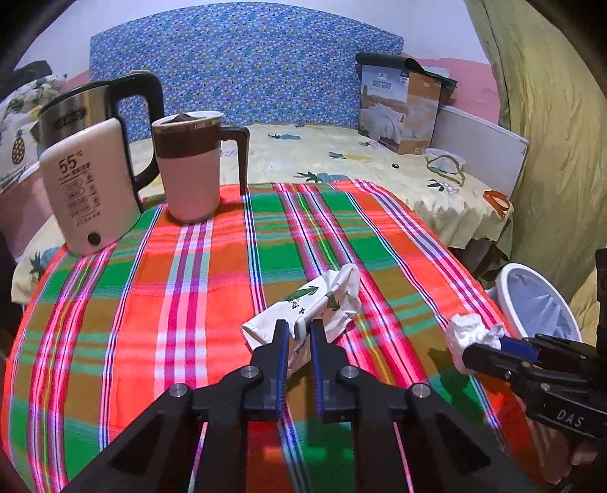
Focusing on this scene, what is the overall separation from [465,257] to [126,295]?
129.6 cm

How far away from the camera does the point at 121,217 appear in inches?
8.96

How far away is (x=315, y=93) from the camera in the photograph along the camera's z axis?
1091 millimetres

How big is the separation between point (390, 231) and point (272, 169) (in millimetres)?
472

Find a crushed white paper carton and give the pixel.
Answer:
[323,300]

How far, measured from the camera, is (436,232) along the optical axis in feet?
2.072

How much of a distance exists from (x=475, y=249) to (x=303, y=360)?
1.168 m

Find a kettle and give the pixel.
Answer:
(87, 182)

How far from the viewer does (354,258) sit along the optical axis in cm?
24.5

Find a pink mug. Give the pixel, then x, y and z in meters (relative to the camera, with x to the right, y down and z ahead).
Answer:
(189,167), at (-0.121, -0.107, 0.217)

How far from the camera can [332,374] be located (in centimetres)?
7.9

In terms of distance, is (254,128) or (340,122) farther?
(340,122)

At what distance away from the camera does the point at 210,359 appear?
5.81 inches

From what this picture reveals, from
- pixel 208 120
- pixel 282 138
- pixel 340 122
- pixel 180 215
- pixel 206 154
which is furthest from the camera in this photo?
pixel 340 122

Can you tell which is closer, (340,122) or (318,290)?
(318,290)

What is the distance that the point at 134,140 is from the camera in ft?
2.936

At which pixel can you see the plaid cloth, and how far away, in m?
(235, 266), 0.221 m

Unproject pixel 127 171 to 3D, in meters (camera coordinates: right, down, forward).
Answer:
(-0.223, -0.123, 0.221)

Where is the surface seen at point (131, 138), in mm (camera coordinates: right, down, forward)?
(-922, -697, 873)

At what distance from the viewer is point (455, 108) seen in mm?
905

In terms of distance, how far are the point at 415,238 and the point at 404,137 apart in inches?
41.53
